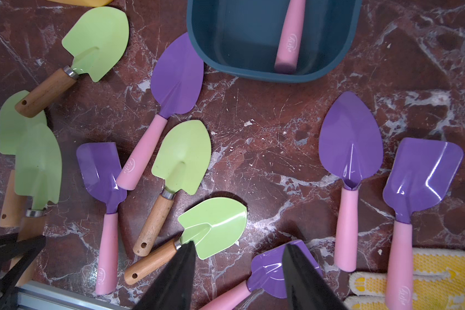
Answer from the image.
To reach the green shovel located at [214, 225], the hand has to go left.
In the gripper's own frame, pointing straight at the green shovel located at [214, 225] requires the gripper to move down.
